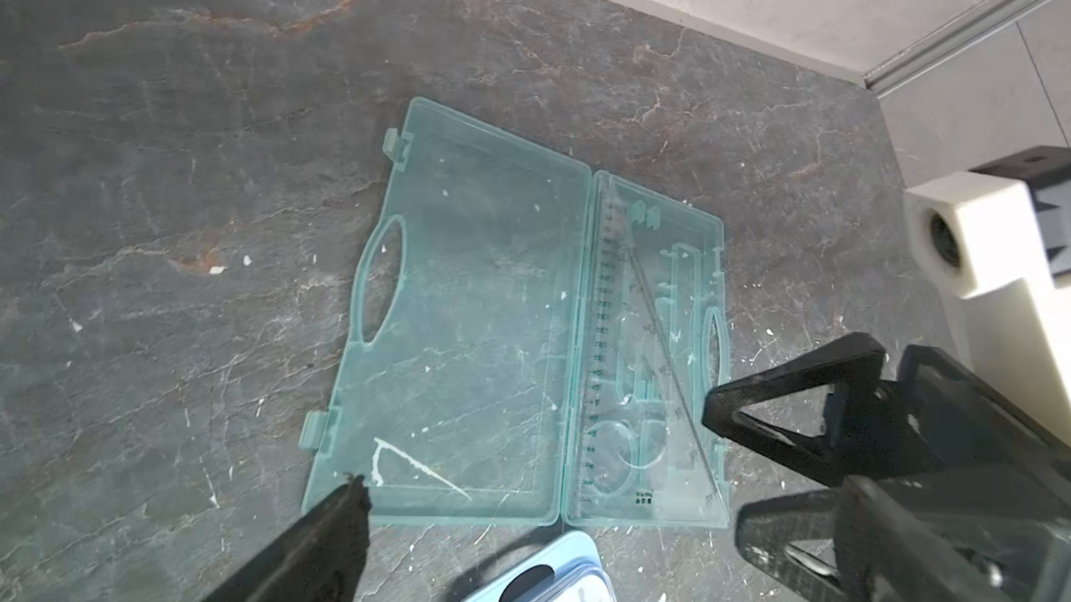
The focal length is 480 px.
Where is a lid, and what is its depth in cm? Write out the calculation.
Position in the image: (445, 417)
Edges: (351, 304), (576, 326)
Size in the image = √((576 − 351)² + (326 − 304)²) = 226 px
True size ≈ 15.5 cm
Distance from the camera = focal length × true size ÷ size in the image = 480 × 15.5 ÷ 226 = 32.9 cm
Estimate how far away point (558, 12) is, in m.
0.453
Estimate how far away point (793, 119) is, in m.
0.616
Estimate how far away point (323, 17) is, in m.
0.334
